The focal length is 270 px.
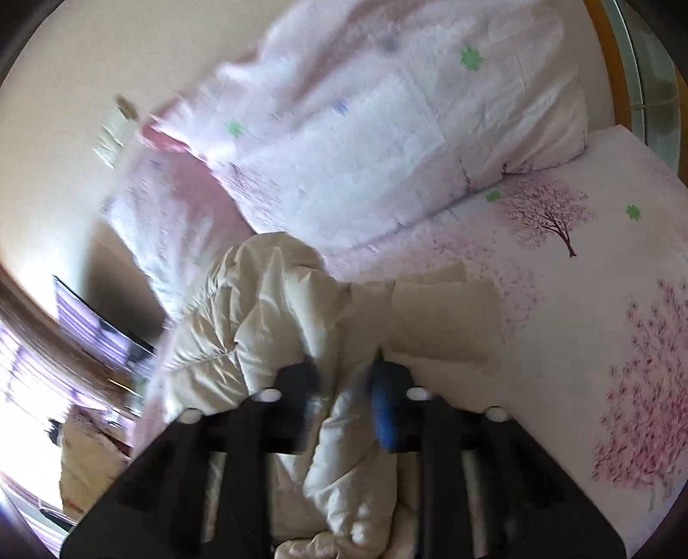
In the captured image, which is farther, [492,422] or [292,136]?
[292,136]

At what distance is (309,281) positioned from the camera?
0.114m

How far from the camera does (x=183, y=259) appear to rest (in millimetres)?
454

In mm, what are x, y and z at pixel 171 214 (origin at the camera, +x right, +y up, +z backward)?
(-315, 123, -404)

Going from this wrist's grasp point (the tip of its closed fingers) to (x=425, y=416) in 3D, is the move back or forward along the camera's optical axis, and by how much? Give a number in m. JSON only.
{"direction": "back", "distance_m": 0.062}

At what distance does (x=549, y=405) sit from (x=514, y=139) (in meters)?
0.253

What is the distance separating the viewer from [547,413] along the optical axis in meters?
0.132

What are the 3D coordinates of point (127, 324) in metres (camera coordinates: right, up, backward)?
(-0.885, -0.178, -0.812)

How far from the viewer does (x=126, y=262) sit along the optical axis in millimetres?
678

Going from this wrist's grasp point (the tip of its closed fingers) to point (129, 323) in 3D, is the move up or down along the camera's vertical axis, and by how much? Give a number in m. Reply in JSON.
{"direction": "down", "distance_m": 0.137}

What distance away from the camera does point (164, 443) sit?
0.053 metres

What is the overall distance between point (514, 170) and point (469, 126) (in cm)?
10.6

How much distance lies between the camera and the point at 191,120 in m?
0.235

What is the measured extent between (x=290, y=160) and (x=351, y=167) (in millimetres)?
73

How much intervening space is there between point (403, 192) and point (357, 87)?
0.419 ft

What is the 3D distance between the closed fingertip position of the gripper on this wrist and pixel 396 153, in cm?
20.4

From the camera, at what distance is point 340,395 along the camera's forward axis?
10.7 cm

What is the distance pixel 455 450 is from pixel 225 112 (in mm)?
318

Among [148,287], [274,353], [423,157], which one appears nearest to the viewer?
[274,353]

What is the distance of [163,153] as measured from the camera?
34.1cm

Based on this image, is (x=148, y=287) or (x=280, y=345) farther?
(x=148, y=287)

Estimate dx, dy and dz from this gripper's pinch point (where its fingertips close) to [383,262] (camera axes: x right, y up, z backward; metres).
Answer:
(0.052, 0.060, -0.198)

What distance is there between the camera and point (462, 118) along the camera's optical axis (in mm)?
192

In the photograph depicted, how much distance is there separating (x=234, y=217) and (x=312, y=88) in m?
0.292

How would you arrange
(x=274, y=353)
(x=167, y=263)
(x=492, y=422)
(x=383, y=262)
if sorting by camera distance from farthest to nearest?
1. (x=167, y=263)
2. (x=383, y=262)
3. (x=274, y=353)
4. (x=492, y=422)

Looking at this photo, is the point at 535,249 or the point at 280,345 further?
the point at 535,249

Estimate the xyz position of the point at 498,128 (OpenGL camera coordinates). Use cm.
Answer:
(15.5, 15.1, -19.5)
